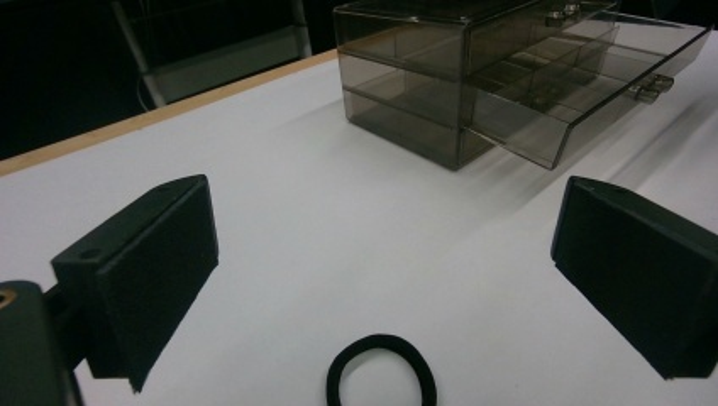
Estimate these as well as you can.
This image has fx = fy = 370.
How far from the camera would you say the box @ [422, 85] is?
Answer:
26.4 centimetres.
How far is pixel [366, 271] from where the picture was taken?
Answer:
21.4 centimetres.
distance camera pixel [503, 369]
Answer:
16.2 centimetres.
